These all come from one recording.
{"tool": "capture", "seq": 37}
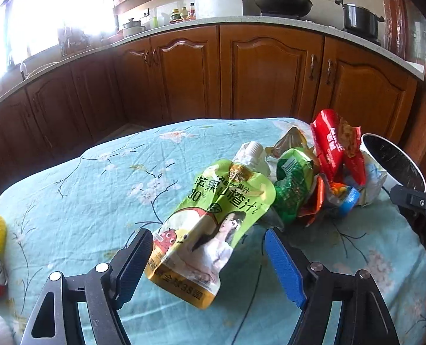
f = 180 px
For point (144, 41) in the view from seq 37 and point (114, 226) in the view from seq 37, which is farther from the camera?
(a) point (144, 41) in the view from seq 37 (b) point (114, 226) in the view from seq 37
a
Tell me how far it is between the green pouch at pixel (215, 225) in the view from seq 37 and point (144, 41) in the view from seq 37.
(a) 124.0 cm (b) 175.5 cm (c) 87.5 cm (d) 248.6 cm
a
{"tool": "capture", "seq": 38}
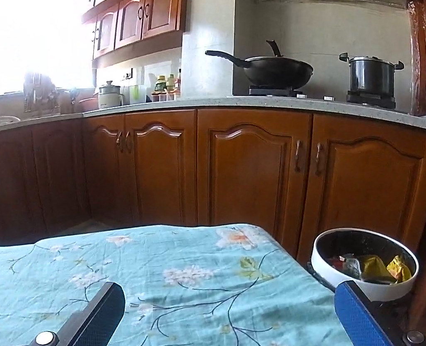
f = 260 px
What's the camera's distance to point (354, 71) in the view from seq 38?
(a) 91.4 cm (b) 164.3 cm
a
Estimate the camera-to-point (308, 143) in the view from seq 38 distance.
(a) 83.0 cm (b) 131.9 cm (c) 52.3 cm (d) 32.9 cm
a
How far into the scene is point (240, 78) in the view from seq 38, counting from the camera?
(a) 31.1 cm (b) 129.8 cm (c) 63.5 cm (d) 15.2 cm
b
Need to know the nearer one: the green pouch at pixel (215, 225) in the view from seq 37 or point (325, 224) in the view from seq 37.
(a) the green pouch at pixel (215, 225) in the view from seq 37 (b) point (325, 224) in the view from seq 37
a
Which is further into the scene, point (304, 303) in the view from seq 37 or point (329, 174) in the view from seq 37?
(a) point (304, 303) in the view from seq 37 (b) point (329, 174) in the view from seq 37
b
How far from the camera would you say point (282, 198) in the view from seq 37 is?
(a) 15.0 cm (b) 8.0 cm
a
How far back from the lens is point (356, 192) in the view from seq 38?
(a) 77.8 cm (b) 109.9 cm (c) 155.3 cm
a
